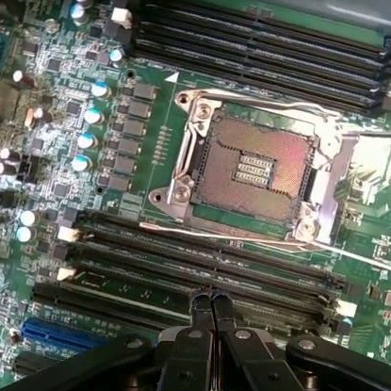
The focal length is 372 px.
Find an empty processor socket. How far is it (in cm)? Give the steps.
Location: (252, 168)
Endpoints: (203, 157), (306, 182)
Size in the image = sqrt((306 - 203)^2 + (182 - 157)^2) = 106 px
Real size: about 5.8 cm
Distance = focal length * real size / size in the image = 372 * 5.8 / 106 = 20.4 cm
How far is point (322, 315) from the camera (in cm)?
19.6
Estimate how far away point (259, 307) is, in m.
0.201
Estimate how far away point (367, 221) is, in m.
0.202
